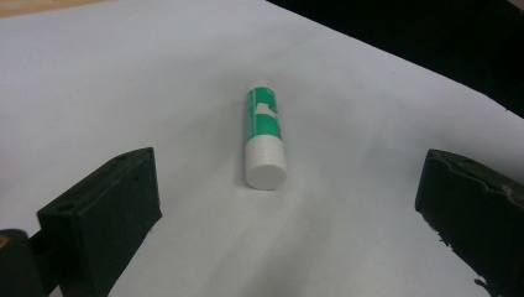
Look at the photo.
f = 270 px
Operator: Wider than 5 centimeters? I mean the glue stick at pixel (266, 173).
A: Yes
B: No
Robot: B
Operator: In this picture, how far from the camera is the glue stick at pixel (266, 173)?
A: 10.1 centimeters
B: 16.4 centimeters
Robot: B
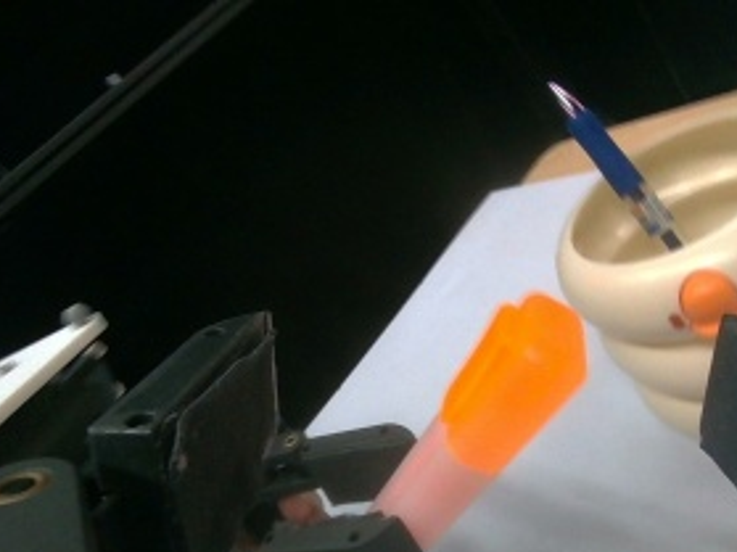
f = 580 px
Operator: In this picture, how far from the camera is the blue pen at pixel (622, 175)?
A: 44.9 centimeters
B: 22.7 centimeters
C: 5.8 centimeters
D: 11.5 centimeters
Robot: B
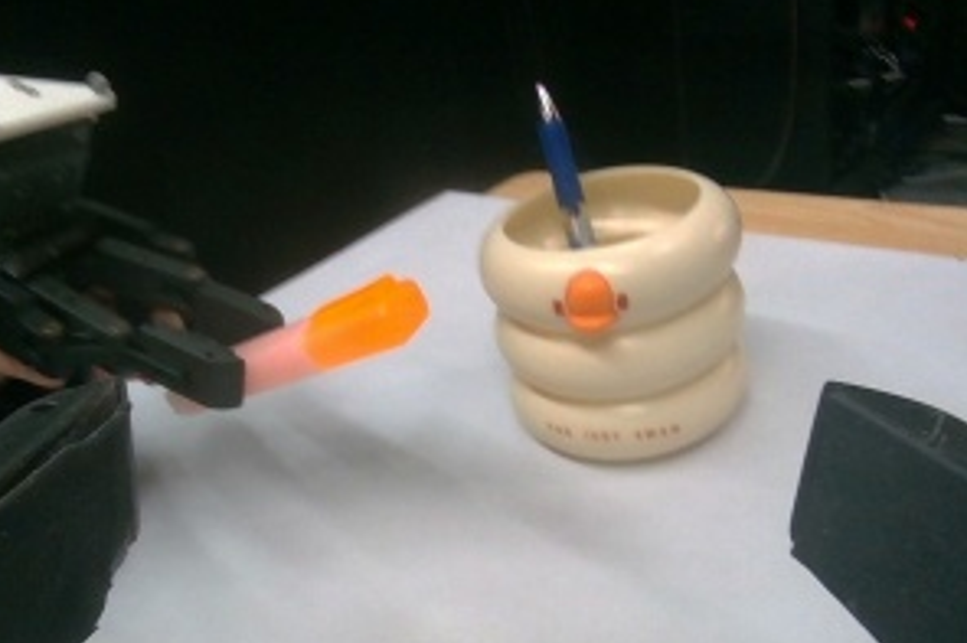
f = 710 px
Operator: In this picture, how far from the camera is the blue pen at pixel (553, 135)?
A: 130.3 centimeters
B: 14.7 centimeters
C: 63.0 centimeters
D: 30.5 centimeters
Robot: D
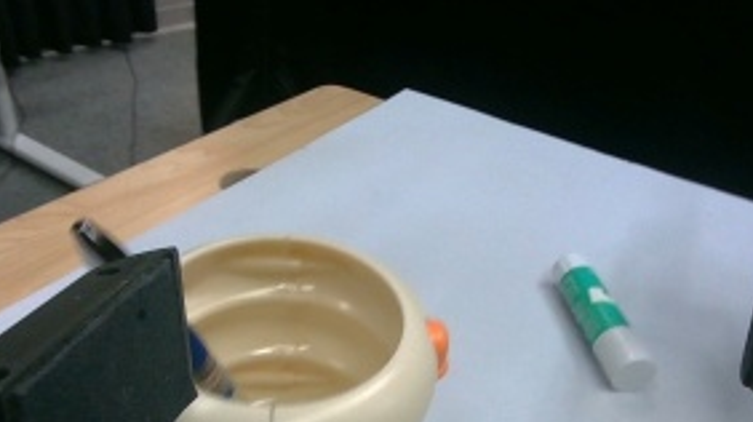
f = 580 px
Operator: In this picture, how far from the camera is the highlighter at pixel (626, 361)?
A: 30.5 centimeters
B: 47.6 centimeters
Robot: A
